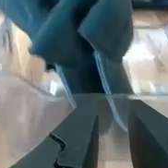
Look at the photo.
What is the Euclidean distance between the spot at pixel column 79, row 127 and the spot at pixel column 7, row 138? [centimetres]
Straight line: 27.1 centimetres.

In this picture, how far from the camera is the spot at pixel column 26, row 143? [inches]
12.8 inches or so.

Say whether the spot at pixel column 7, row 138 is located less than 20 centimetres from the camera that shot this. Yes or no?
No

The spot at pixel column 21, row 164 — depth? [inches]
I'd say 2.4 inches.

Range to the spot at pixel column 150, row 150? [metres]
Its depth is about 0.082 metres.

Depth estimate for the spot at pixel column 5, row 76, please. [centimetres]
It's roughly 25.6 centimetres from the lens.

